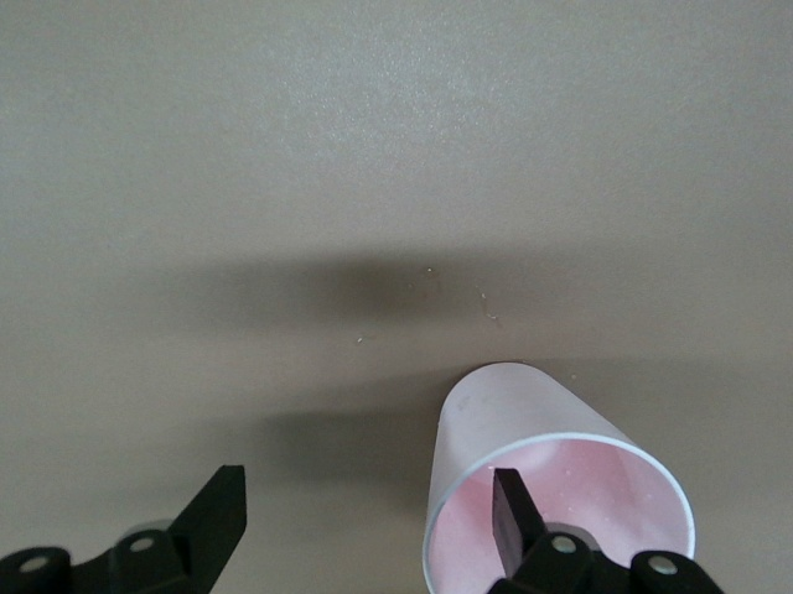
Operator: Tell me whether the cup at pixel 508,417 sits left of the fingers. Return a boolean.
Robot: false
